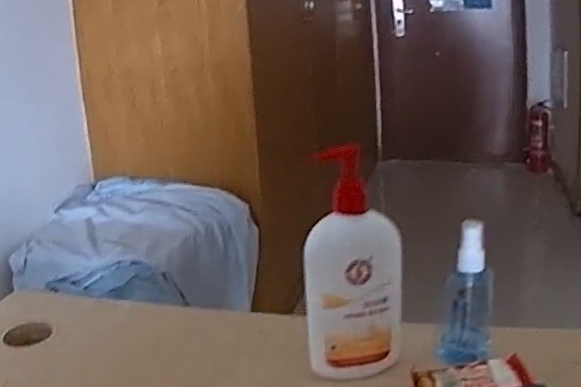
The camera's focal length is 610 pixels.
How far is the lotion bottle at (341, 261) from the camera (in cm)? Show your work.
True span: about 7.9 cm
Opposite edges: (304, 261), (401, 261)
Span in pixels = 401 - 304 = 97 px
Depth = focal length * true span / span in pixels = 610 * 7.9 / 97 = 49.7 cm
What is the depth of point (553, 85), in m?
3.449
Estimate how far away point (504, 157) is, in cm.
388.7
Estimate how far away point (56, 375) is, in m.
0.548
